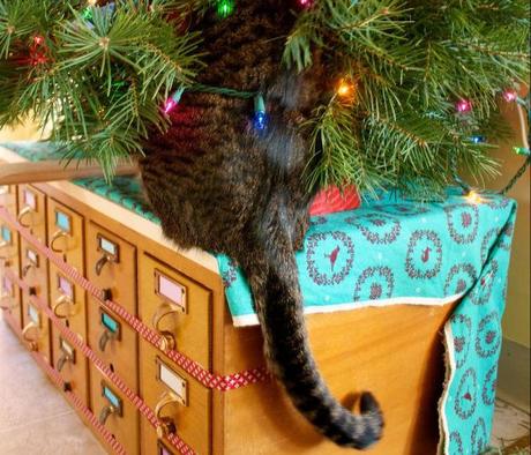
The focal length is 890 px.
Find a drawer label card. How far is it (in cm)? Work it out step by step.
Location: (172, 381)
Opposite edges: (155, 360), (187, 404)
Span in the image = sqrt((187 - 155)^2 + (404 - 360)^2) = 54 px
Actual span: about 7.3 cm
Distance from the camera = focal length * actual span / span in the image = 890 * 7.3 / 54 = 120.3 cm
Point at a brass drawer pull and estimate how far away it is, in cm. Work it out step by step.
Location: (165, 420)
Opposite edges: (163, 437), (167, 392)
Span in the image = sqrt((167 - 163)^2 + (437 - 392)^2) = 45 px
Actual span: about 6.2 cm
Distance from the camera = focal length * actual span / span in the image = 890 * 6.2 / 45 = 122.6 cm
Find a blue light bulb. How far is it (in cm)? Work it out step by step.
Location: (260, 114)
Opposite edges: (259, 94), (261, 132)
Span in the image = sqrt((261 - 259)^2 + (132 - 94)^2) = 38 px
Actual span: about 4.5 cm
Distance from the camera = focal length * actual span / span in the image = 890 * 4.5 / 38 = 105.4 cm
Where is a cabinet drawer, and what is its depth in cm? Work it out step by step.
Location: (176, 308)
Opposite edges: (142, 256), (209, 366)
Span in the image = sqrt((209 - 142)^2 + (366 - 256)^2) = 129 px
Actual span: about 16.9 cm
Distance from the camera = focal length * actual span / span in the image = 890 * 16.9 / 129 = 116.6 cm
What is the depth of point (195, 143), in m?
1.086
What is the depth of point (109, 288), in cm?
134.3
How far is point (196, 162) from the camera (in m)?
1.088
